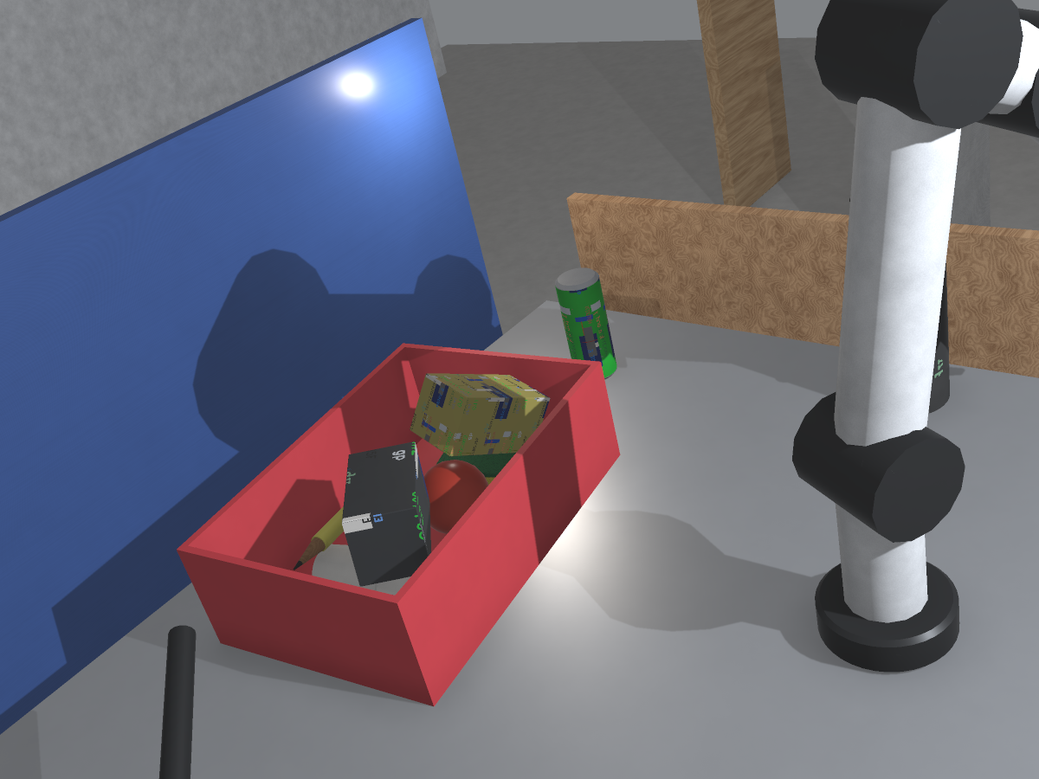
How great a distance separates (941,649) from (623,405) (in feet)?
1.691

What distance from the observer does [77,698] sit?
1.101m

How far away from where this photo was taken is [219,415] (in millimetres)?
1353

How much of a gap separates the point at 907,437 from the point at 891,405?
29mm

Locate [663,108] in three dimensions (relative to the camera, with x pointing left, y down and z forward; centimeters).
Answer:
(-65.2, -127.1, 516.7)

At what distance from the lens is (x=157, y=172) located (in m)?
1.234

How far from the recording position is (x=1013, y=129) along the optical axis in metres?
0.836

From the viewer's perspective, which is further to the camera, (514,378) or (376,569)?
(514,378)

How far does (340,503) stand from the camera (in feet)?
4.093

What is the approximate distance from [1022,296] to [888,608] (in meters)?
0.541

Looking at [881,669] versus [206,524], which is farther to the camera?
[206,524]

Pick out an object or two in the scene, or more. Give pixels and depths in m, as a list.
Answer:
- can (585, 318): 1.345 m

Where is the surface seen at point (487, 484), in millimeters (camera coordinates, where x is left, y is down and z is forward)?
(33, 98, 1177)

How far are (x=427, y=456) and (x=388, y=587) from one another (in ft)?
0.782

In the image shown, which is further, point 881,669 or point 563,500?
point 563,500

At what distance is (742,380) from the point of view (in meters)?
1.327

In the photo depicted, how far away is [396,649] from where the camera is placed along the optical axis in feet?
3.175

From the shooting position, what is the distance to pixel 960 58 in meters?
0.693
